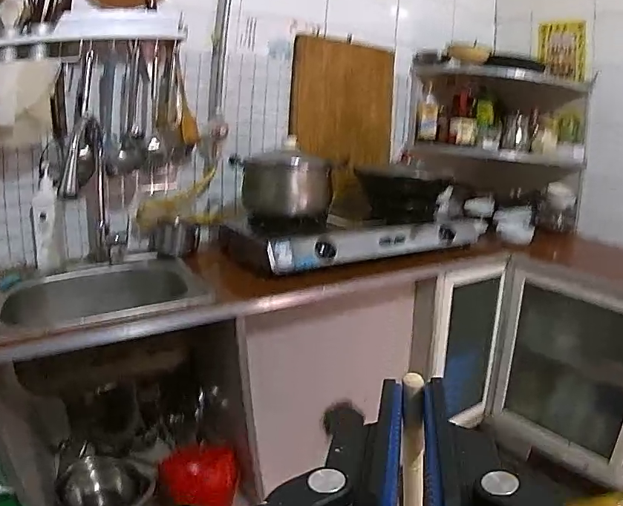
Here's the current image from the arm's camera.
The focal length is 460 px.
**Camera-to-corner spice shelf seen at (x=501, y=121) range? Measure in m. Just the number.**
1.74

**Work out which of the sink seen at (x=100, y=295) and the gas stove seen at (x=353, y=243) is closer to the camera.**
sink

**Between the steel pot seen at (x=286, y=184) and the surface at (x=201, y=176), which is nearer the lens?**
steel pot seen at (x=286, y=184)

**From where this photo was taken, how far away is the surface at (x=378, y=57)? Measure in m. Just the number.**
1.63

